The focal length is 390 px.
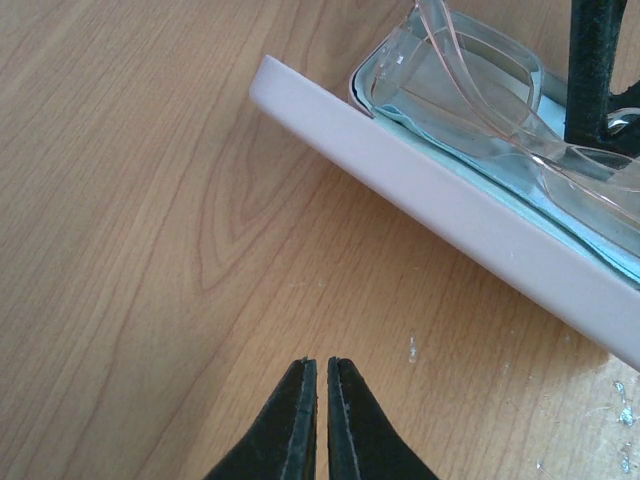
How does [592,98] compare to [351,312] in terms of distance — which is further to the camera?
[351,312]

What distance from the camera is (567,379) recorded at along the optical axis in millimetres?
147

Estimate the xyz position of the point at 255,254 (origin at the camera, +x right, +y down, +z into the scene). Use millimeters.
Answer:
(-26, 6, 166)

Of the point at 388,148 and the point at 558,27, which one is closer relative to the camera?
the point at 388,148

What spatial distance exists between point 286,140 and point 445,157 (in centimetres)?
7.4

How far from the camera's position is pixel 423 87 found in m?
0.184

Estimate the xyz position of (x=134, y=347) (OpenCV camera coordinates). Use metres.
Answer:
(-0.073, 0.043, 0.156)

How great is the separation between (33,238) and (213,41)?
130mm

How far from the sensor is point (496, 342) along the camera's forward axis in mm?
152

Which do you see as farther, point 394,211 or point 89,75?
point 89,75

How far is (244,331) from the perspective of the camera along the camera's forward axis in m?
0.157

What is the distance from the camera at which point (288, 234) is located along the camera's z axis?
0.553ft

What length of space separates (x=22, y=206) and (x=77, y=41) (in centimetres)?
9.6

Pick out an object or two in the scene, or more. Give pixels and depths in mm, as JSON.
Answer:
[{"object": "translucent amber sunglasses", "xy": [499, 110], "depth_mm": 178}, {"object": "open pink case", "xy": [450, 216], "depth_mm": 118}]

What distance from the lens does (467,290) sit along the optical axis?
0.159 m

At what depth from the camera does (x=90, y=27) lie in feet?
0.687

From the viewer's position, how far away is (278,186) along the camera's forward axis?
0.577 feet

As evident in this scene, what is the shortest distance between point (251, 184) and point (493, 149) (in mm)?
108
